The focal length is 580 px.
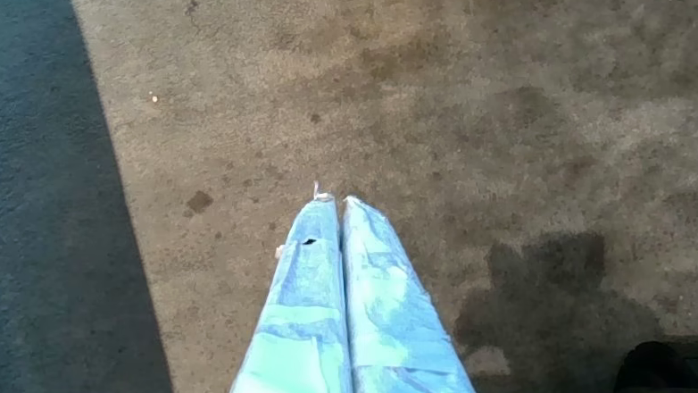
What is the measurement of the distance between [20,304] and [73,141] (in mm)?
173

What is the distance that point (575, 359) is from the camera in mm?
583

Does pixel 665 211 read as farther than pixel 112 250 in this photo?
Yes

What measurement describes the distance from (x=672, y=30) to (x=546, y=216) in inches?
8.34

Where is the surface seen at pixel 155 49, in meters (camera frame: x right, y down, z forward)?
(-0.191, -0.144, 0.562)

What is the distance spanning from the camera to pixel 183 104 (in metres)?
0.563

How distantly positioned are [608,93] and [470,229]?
18.5cm

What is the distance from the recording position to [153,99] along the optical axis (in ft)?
1.838

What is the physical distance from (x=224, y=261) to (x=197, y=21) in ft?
0.774

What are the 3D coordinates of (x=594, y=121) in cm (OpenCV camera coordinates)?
(23.3, -7.1, 59.2)

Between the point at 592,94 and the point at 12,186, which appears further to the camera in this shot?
the point at 592,94

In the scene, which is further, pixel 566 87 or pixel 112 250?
pixel 566 87

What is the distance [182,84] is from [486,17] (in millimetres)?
300

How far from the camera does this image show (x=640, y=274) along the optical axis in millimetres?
591

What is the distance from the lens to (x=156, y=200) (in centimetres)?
55.7

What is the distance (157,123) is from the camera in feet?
1.837

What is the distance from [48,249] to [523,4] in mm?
523

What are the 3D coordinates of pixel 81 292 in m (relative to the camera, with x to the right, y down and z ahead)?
(-0.269, 0.096, 0.547)

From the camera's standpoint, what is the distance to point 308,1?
57.5 cm

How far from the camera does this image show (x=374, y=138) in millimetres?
576

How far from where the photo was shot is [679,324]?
1.943ft
